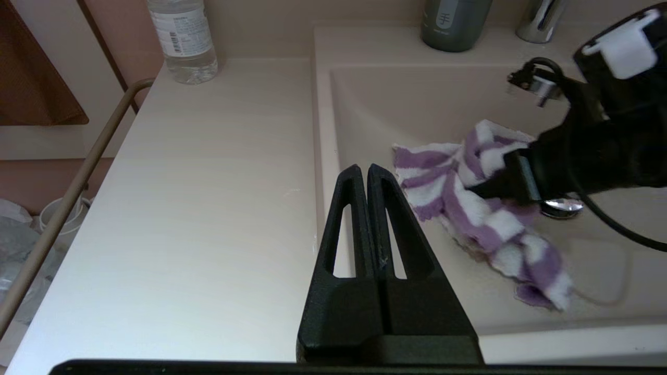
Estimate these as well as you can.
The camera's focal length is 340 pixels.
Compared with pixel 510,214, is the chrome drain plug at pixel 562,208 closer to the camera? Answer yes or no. No
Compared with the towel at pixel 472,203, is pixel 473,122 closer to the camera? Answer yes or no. No
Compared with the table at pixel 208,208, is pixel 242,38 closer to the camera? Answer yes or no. No
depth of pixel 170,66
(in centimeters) The depth is 44.8cm.
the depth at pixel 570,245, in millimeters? It's 397mm away.
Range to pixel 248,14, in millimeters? Roughly 470mm.
